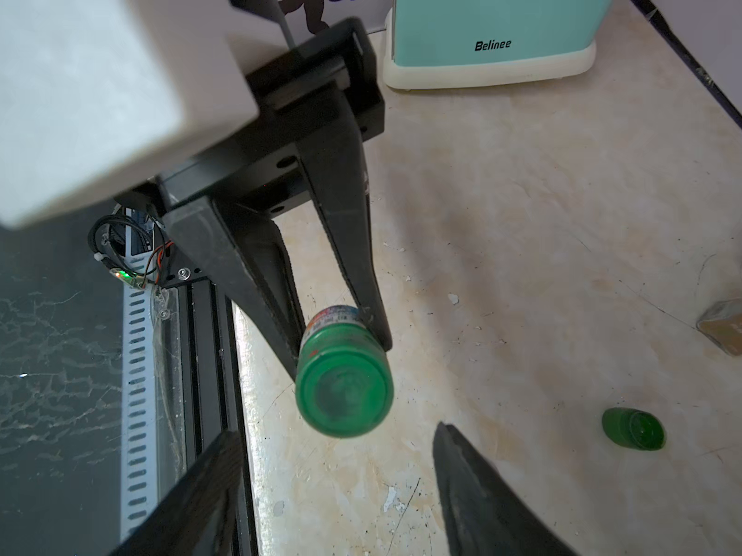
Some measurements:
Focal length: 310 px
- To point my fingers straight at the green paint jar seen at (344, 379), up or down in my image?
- In the gripper's camera frame, the direction toward the green paint jar seen at (344, 379) is up.
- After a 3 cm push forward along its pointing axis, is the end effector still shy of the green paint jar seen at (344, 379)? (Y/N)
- N
